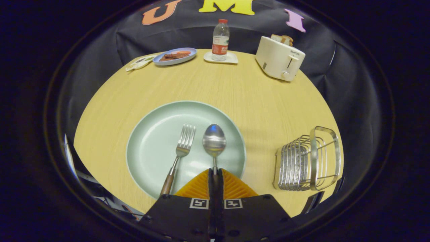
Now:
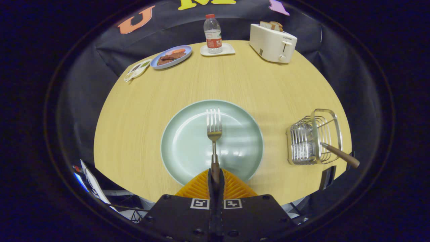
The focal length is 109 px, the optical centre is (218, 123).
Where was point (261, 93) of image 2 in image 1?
[254, 106]
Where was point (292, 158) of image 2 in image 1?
[278, 182]
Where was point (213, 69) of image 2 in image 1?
[210, 75]
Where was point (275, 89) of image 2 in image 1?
[271, 104]
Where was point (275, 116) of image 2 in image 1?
[266, 133]
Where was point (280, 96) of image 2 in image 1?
[275, 113]
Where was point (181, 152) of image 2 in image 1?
[148, 154]
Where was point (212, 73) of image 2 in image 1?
[208, 78]
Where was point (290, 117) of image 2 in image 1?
[283, 136]
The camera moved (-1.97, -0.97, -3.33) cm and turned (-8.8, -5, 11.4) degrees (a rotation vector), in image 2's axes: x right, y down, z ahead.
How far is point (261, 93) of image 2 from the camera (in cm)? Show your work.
Same point in image 1: (254, 106)
Lens distortion: too large to triangulate
Depth ≈ 25.7 cm
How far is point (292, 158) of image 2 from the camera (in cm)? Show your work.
Same point in image 1: (278, 182)
Lens distortion: too large to triangulate
Depth ≈ 16.8 cm
